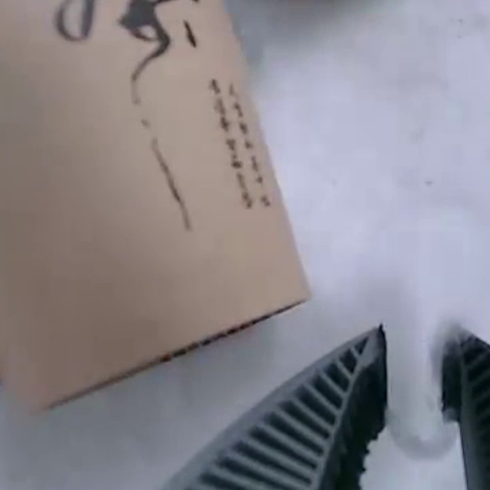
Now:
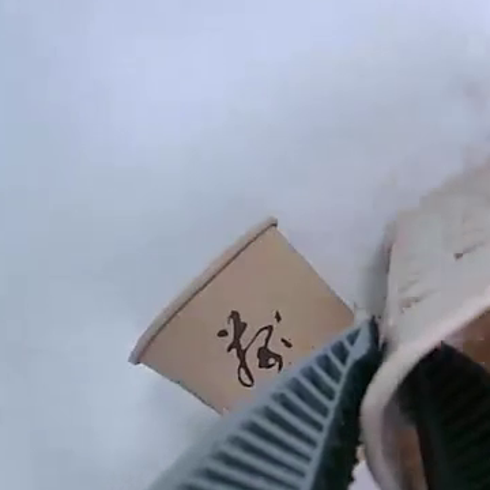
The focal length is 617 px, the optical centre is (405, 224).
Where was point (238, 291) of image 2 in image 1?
out of view
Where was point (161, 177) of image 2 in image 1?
out of view
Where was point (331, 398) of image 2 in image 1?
on the gripper
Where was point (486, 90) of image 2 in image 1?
out of view
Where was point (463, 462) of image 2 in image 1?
on the gripper
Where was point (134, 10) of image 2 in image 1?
out of view
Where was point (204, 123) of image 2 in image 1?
out of view
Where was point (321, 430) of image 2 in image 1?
on the gripper
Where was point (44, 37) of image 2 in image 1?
out of view
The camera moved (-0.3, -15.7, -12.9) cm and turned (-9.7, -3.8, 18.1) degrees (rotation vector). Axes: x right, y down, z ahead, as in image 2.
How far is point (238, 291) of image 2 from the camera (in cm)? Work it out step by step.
Match in image 1: out of view, so can't triangulate
Estimated depth ≈ 20.9 cm
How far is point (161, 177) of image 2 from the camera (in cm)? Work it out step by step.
Match in image 1: out of view, so can't triangulate
Estimated depth ≈ 27.3 cm
